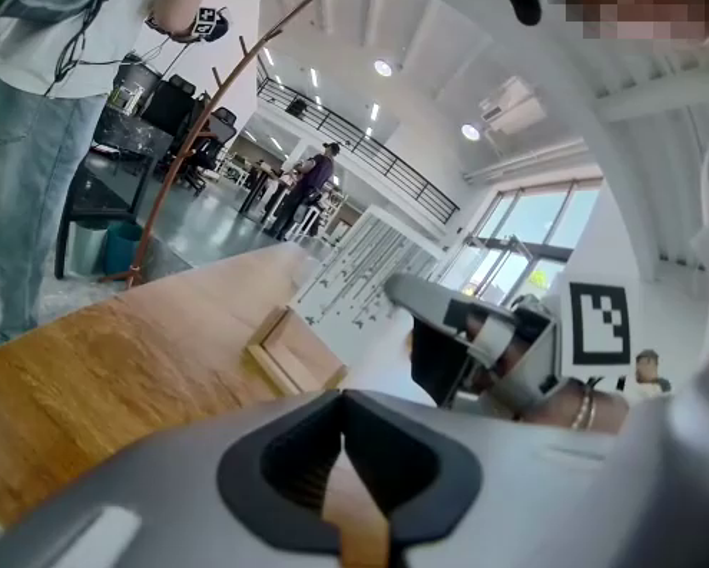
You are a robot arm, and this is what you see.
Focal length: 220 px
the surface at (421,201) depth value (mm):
5469
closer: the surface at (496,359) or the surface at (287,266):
surface at (496,359)
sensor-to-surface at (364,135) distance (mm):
4918
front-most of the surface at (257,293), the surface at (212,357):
surface at (212,357)
